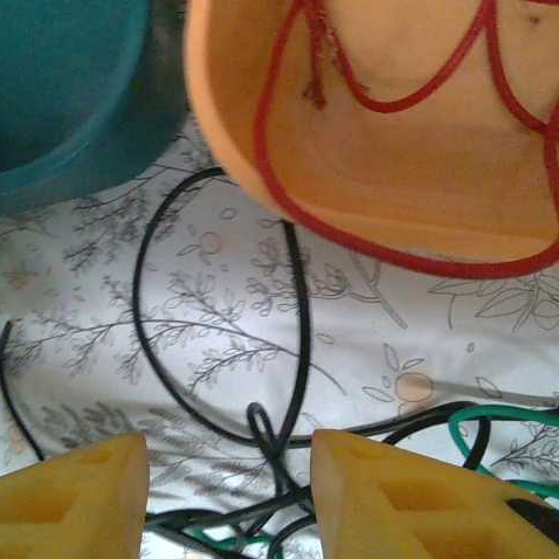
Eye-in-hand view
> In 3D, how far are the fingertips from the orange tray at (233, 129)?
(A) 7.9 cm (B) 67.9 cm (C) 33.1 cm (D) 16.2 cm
(A) 7.9 cm
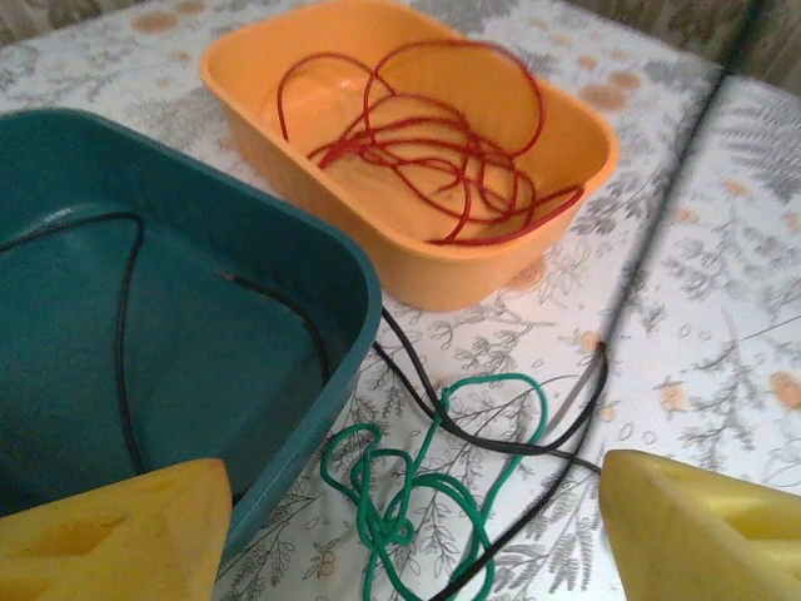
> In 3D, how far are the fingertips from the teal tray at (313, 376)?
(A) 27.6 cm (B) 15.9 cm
(B) 15.9 cm
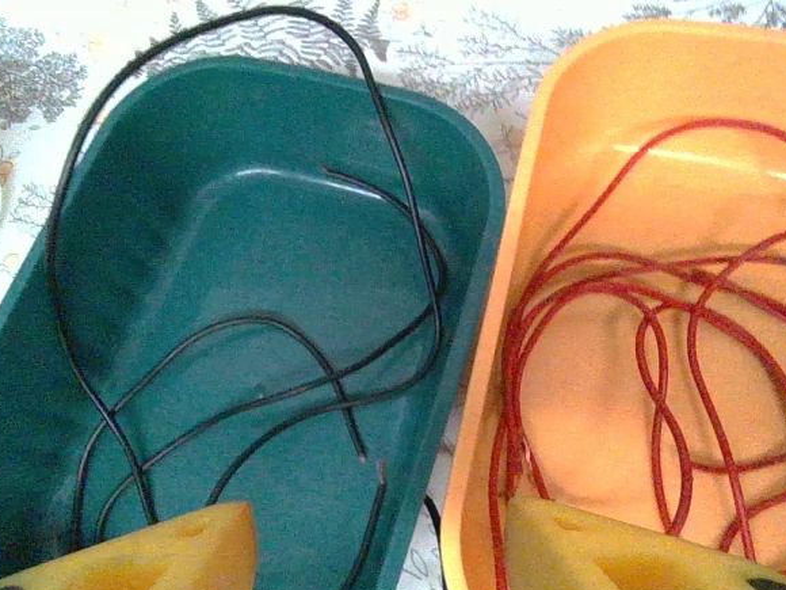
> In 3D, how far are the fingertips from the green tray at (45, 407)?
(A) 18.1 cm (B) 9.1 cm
(A) 18.1 cm
